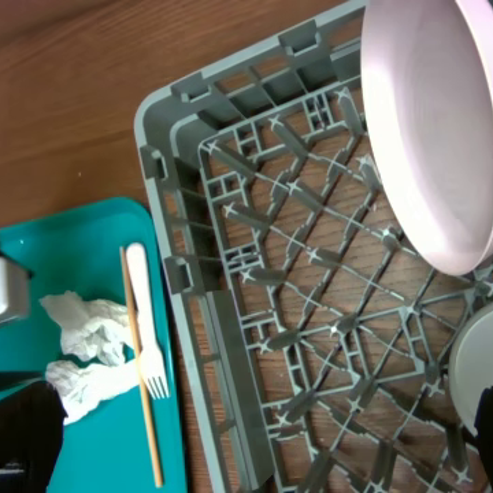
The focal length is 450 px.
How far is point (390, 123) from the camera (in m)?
0.333
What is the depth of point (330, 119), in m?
0.397
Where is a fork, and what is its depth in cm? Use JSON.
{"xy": [152, 364], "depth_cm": 43.8}
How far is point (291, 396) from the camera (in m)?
0.391
